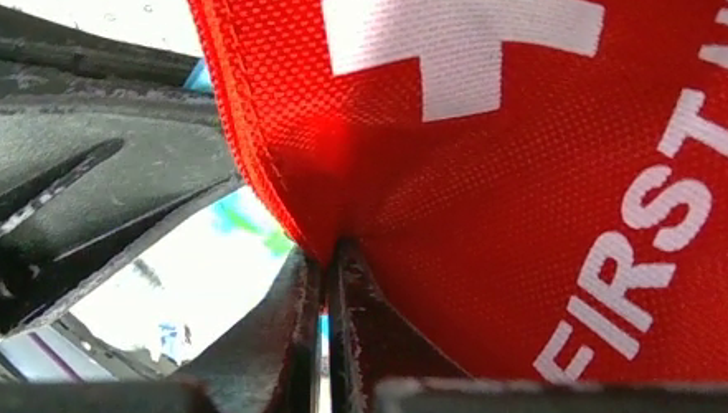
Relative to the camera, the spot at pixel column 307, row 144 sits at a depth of 11.0 cm.
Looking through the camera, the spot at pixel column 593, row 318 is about 11.9 cm away.
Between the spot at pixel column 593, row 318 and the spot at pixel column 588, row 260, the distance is 1.0 cm.
